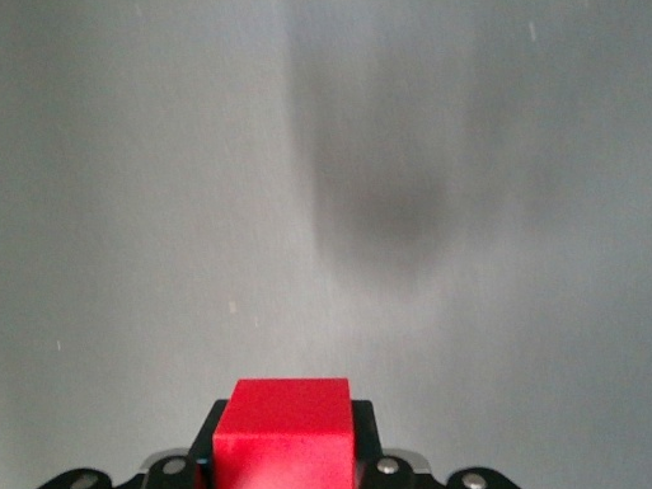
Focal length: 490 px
From the camera's viewpoint, the farther of pixel (102,272) and the red cube @ (281,461) is pixel (102,272).
From the lens, pixel (0,460) is about 29.4 centimetres away.
Pixel (634,341) has a depth from the camera of 20.1 centimetres.
